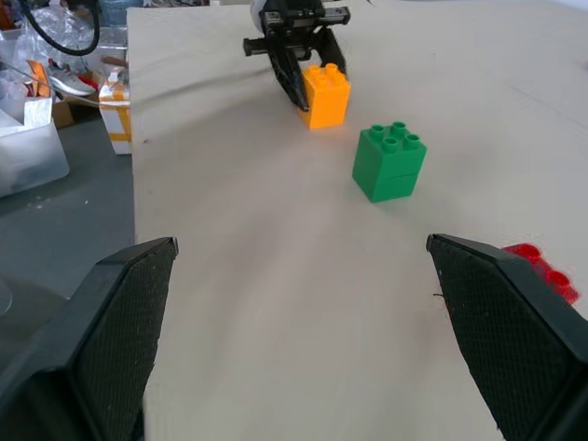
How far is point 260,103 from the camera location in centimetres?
35.9

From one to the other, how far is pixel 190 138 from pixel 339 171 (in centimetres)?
13.0

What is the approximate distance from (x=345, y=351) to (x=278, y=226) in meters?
0.091

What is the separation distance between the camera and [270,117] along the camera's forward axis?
0.342 meters

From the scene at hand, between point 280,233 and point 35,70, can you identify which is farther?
point 35,70

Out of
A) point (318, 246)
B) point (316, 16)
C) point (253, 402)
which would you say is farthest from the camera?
point (316, 16)

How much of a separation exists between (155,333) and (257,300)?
0.388 feet

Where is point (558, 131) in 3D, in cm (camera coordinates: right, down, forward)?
(24.6, -8.2, 34.2)

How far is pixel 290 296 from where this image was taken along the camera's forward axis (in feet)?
0.669

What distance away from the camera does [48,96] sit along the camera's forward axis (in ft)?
3.786

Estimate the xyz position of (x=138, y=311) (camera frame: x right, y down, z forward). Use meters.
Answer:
(-0.032, 0.019, 0.075)

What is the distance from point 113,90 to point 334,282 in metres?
1.160

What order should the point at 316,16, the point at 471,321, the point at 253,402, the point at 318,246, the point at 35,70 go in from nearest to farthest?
1. the point at 471,321
2. the point at 253,402
3. the point at 318,246
4. the point at 316,16
5. the point at 35,70

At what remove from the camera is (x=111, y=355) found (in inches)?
2.48

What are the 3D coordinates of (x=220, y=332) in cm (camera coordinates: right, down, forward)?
(-3.7, 5.7, 18.6)

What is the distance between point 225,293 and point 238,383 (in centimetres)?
4.9

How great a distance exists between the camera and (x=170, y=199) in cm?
25.1

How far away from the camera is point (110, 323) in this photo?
0.063 metres

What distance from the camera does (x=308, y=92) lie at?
30.6cm

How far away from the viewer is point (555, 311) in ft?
0.208

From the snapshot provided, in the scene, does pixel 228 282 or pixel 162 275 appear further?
pixel 228 282

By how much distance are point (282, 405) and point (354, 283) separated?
0.077 m

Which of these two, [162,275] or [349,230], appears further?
[349,230]
